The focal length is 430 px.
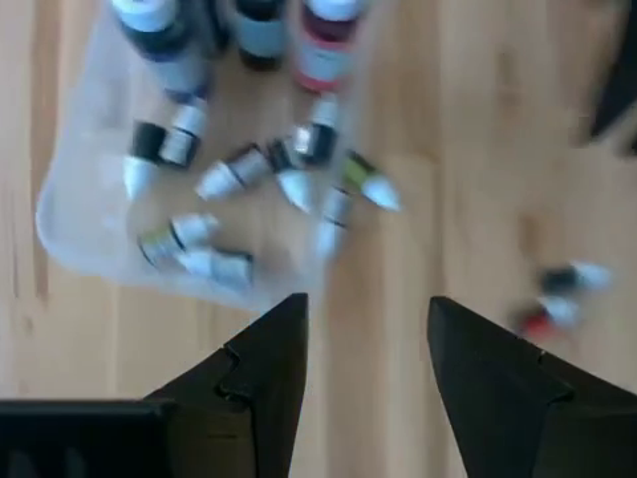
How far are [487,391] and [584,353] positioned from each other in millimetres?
301

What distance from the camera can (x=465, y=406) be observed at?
83 millimetres

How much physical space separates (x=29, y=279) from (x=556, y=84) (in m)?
0.414

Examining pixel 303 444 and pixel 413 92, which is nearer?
pixel 303 444

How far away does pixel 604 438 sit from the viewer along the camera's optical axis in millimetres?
48

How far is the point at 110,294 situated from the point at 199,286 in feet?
0.192

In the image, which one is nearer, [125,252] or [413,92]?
[125,252]

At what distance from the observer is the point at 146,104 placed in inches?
12.11

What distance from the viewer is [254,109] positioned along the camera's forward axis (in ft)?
1.025

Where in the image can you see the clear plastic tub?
(89, 219)

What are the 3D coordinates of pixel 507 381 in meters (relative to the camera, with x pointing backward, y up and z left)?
(-0.068, -0.023, -0.031)

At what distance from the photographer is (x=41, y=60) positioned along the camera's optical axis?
30.6 centimetres

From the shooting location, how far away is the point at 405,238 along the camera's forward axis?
31.3cm

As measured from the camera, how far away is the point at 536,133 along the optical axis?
0.330 metres

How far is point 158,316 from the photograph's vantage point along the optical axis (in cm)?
29.5

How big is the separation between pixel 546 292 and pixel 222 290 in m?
0.239

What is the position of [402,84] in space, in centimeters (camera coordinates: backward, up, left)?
(-32.5, 11.8, -6.4)
